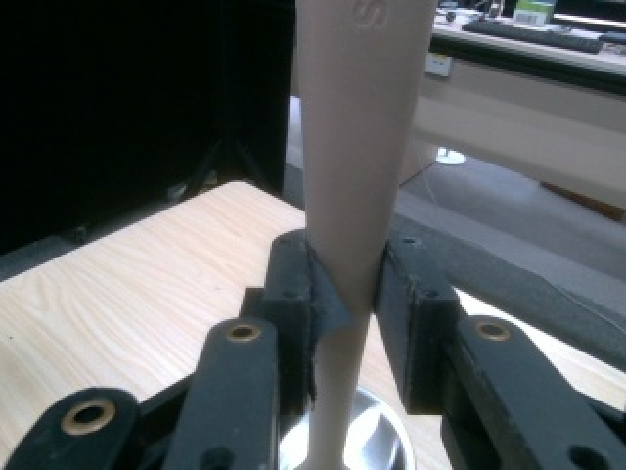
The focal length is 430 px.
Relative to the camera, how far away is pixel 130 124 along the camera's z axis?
1231 mm

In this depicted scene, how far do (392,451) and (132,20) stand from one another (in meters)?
1.22

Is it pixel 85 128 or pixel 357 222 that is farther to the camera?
pixel 85 128

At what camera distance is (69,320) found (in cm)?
44.1

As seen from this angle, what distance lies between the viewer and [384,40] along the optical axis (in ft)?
0.21

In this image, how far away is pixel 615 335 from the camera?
4.703 ft

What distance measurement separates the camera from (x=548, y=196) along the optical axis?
7.176 feet

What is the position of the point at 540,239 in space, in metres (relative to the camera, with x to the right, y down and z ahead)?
(0.992, 0.021, 1.865)

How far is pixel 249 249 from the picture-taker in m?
0.56

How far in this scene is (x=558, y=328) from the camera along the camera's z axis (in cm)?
144.2

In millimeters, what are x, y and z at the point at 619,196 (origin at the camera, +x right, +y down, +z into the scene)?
(1026, -128, 1436)

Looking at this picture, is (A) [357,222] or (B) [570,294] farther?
(B) [570,294]

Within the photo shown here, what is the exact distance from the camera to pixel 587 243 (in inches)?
73.51

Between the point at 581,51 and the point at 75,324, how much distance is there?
1.60 m

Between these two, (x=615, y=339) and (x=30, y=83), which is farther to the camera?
(x=615, y=339)

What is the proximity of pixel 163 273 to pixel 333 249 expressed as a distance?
1.511 feet

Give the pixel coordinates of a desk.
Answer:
(566, 89)

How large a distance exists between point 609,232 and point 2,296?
7.443 ft
